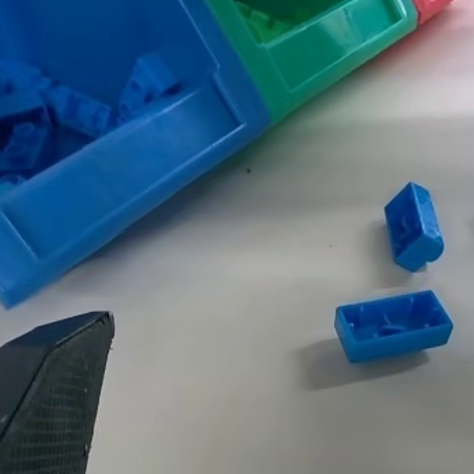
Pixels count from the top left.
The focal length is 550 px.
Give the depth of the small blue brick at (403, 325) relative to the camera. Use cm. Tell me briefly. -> The small blue brick at (403, 325) lies at roughly 17.3 centimetres from the camera.
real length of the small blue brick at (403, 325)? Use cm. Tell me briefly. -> Judging from the image, the small blue brick at (403, 325) is about 3.4 centimetres long.
